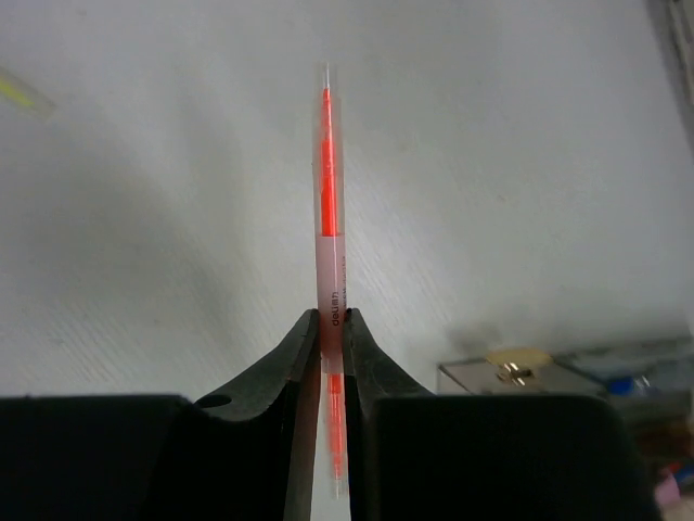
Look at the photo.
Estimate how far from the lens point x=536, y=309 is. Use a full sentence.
Point x=536, y=309 sits 12.0 inches from the camera.
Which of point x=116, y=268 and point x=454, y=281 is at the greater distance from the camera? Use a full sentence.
Of the pair point x=116, y=268 and point x=454, y=281, the one farther out is point x=454, y=281.
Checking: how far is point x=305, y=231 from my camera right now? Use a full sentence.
The distance between the lens and point x=305, y=231 is 10.1 inches.
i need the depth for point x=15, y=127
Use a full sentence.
Seen from the camera, point x=15, y=127 lies at a depth of 8.4 inches.
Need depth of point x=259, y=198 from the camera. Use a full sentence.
The camera is separated from point x=259, y=198 by 9.7 inches.
